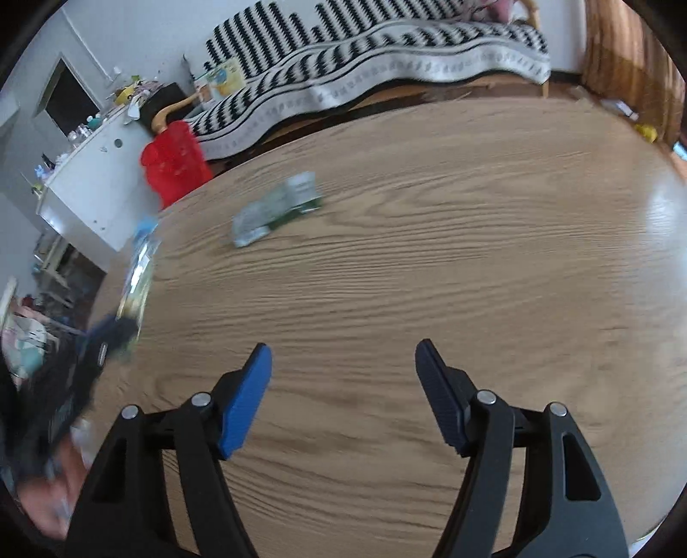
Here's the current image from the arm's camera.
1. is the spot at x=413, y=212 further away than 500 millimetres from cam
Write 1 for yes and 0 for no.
0
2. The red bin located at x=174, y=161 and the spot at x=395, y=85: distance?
903 millimetres
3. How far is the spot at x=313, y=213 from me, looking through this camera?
258 millimetres
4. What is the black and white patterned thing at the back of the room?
It is a fabric cover draped over a wooden-armed seat.
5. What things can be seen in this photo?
There is a wooden table with a small shiny packet on it, a bench with a patterned cover, a red item beside the bench, a white cabinet, a curtain, and gripper fingers.
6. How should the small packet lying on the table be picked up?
Gently, gripping it by its sides.
